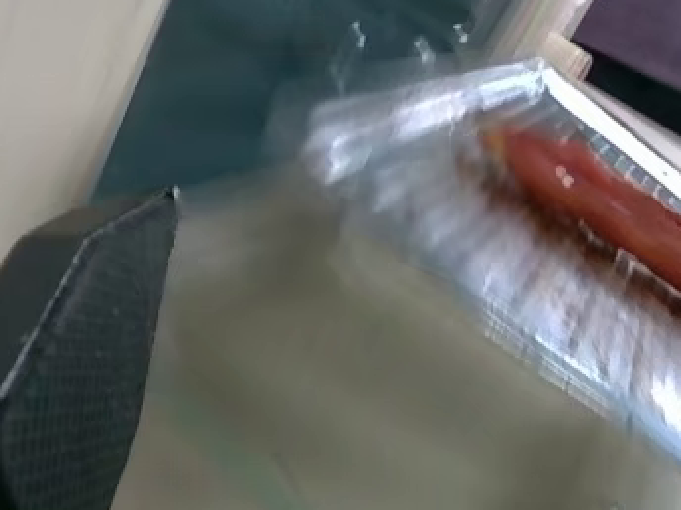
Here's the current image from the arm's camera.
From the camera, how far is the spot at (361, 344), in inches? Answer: 10.0 in
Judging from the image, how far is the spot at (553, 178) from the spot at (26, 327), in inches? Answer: 7.3 in
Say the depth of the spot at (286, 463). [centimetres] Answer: 20.2 cm
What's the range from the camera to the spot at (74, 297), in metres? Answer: 0.072 m
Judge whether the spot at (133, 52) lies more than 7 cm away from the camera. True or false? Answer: True
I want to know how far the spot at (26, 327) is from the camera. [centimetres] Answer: 6.7 cm
